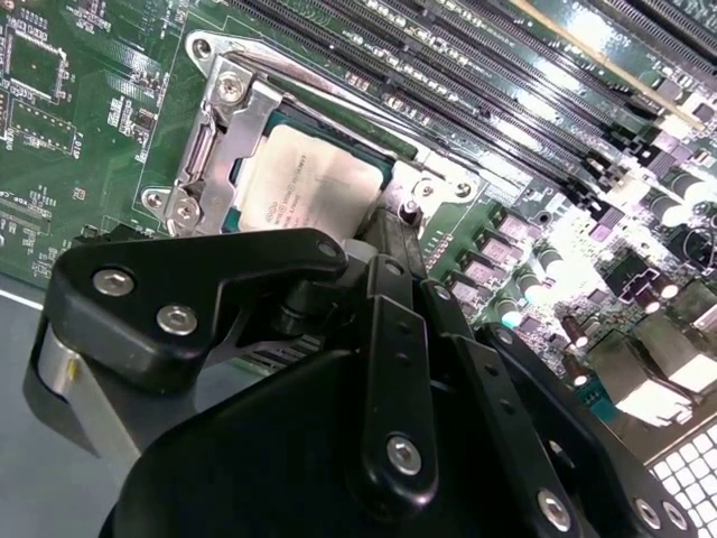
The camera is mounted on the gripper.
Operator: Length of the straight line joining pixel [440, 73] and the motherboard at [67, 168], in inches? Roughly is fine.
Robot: About 5 in apart.
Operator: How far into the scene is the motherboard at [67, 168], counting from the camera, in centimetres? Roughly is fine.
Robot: Around 15 cm.
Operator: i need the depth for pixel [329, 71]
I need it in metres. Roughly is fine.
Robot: Its depth is about 0.13 m.
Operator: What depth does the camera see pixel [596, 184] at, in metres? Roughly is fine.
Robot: 0.14 m, roughly.
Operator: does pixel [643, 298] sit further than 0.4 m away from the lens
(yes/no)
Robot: no
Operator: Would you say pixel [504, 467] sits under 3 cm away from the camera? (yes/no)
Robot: no
